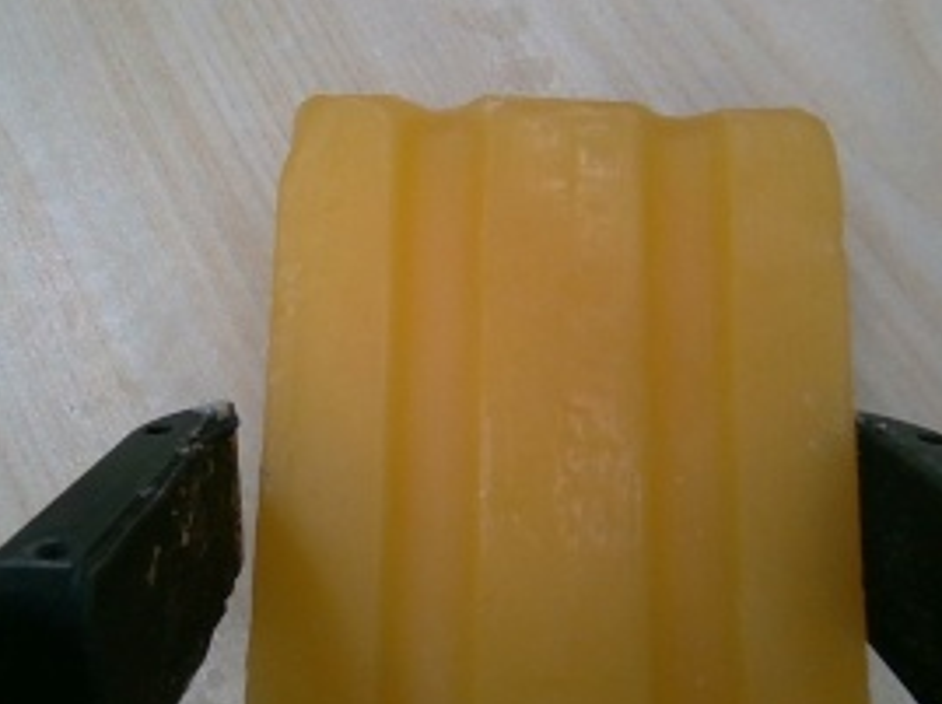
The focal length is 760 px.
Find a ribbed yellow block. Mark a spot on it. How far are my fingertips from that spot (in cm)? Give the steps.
Where the fingertips would meet: at (514, 432), depth ≈ 11.2 cm
Ribbed yellow block: at (562, 593), depth ≈ 8.8 cm
Forward = object depth − fingertip depth = 8.8 − 11.2 = -2.4 cm
Right of the fingertips ≈ 0.4 cm
Down from the fingertips ≈ 1.7 cm
Total distance = √(forward² + right² + down²) = √((-2.4)² + 0.4² + 1.7²) = 3.0 cm
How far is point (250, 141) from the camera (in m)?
0.126
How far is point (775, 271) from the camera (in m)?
0.094
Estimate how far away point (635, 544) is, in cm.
9.0
